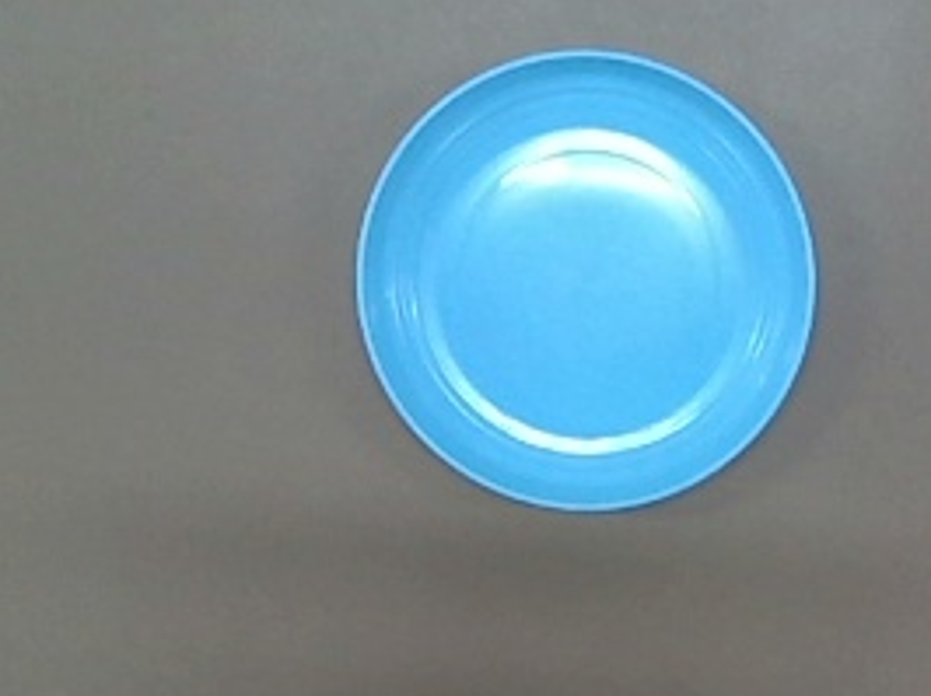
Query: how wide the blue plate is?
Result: Approx. 199 mm.
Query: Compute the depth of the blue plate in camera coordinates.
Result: Approx. 601 mm.
